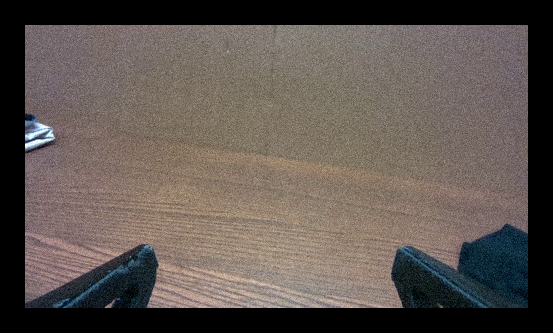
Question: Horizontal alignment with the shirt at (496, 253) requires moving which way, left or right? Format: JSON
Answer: {"value": "right"}

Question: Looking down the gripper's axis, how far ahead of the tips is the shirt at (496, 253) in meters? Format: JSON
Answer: {"value_m": 0.183}

